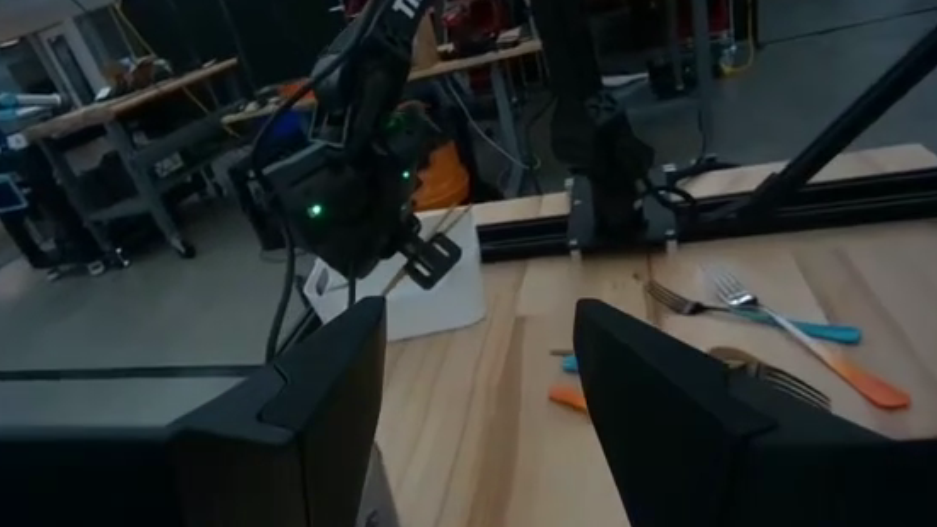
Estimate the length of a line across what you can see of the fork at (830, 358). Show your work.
Actual size ≈ 20.4 cm
Edges: (705, 273), (902, 407)
Size in pixels = √((902 - 705)² + (407 - 273)²) = 238 px
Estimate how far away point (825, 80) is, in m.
3.095
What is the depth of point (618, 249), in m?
0.645
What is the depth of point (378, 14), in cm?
43.2
